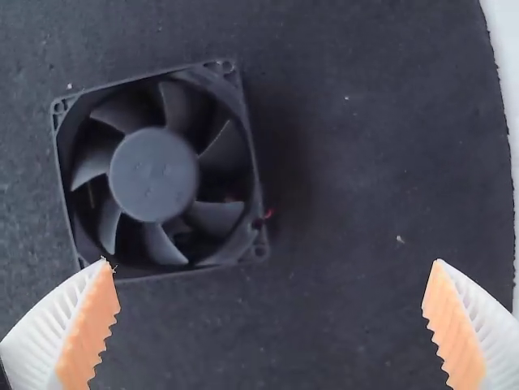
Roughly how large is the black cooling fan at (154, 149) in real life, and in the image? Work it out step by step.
Real size ≈ 9.1 cm
Opposite edges: (142, 77), (175, 271)
Apparent size = √((175 - 142)² + (271 - 77)²) = 197 px
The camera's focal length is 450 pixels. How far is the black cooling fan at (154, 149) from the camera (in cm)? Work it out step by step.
Depth = focal length · real size / apparent size = 450 · 9.1 / 197 = 20.8 cm
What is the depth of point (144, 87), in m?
0.194
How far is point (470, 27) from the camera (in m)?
0.217
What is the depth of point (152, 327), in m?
0.236
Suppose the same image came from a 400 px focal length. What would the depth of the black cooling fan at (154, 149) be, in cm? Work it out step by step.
Depth = focal length · real size / apparent size = 400 · 9.1 / 197 = 18.5 cm
